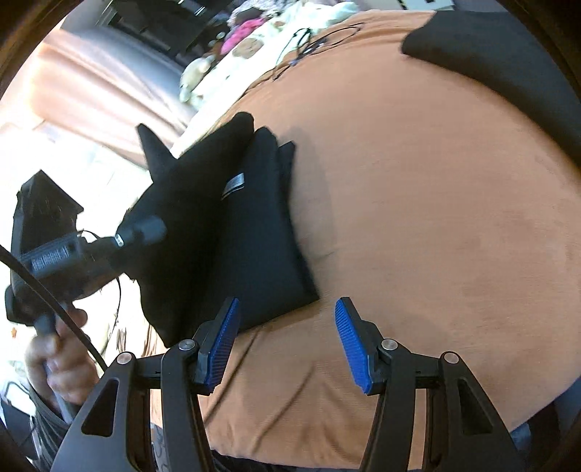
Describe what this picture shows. A wide-angle view past black gripper fingers shows dark fabric lying on a tan surface, with another gripper holding part of it up at the left.
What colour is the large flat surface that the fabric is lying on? The surface is tan, a light brown.
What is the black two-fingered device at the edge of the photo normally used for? It is used for gripping and picking things up.
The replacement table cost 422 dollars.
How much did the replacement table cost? 422 dollars
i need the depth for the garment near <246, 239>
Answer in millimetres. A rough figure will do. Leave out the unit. 240
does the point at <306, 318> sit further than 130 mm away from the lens Yes.
